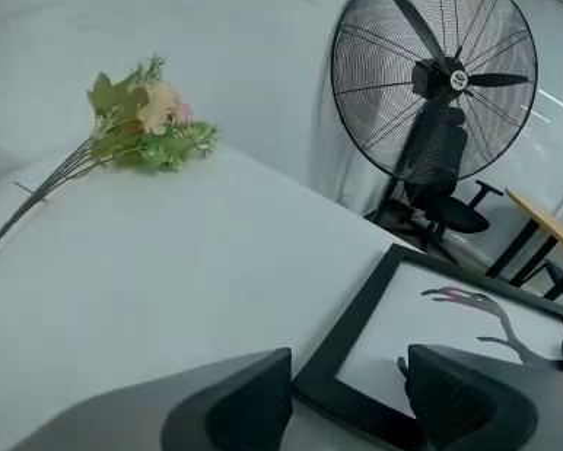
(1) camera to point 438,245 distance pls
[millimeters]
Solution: 1318
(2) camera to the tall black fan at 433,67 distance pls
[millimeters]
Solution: 492
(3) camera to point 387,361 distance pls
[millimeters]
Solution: 93
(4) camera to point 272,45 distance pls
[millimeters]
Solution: 422
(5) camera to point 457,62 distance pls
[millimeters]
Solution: 463
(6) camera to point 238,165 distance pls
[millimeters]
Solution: 298
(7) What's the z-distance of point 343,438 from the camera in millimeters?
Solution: 73
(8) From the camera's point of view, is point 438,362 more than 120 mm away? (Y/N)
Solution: N
